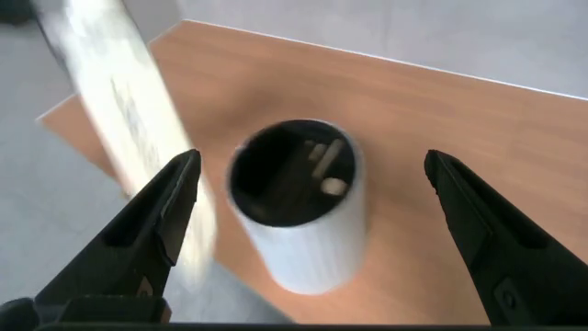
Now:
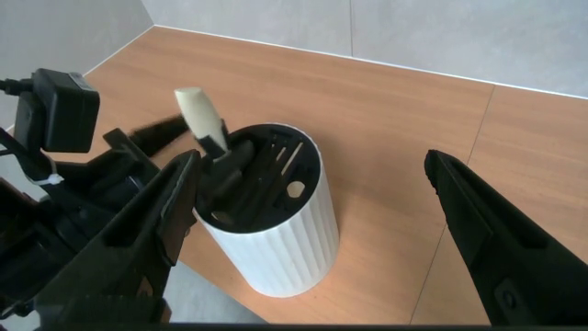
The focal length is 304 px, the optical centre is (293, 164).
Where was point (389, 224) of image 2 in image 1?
[416, 228]
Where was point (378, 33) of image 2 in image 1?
[412, 34]
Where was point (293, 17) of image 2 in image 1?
[324, 16]
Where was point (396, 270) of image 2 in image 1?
[422, 274]
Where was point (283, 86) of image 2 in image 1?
[311, 85]
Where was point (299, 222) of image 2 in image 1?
[336, 219]
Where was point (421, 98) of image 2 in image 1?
[452, 102]
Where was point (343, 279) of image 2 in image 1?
[367, 280]
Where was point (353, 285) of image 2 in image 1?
[377, 286]
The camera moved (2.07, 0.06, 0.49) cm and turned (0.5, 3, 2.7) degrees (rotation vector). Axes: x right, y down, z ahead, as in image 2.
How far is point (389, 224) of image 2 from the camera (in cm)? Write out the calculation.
In image 1: (416, 228)
Lens distortion: small
Without the rotation = (416, 228) rotated by (-0.5, -3, -2.7) degrees = (401, 224)
Shift in x = 401 - 389 = 12 px
Pixels from centre = 401 - 293 = 108 px
Depth = (focal length * move right - pixels from centre * move ahead) / shift = (304 * 2.07 - 108 * 0.49) / 12 = (629.28 - 52.92) / 12 = 576.36 / 12 = 48.0 cm
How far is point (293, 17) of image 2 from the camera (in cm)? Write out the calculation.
In image 1: (324, 16)
Lens distortion: small
Without the rotation = (324, 16) rotated by (-0.5, -3, -2.7) degrees = (301, 19)
Shift in x = 301 - 293 = 8 px, too small to triangulate
Depth: about 75.2 cm
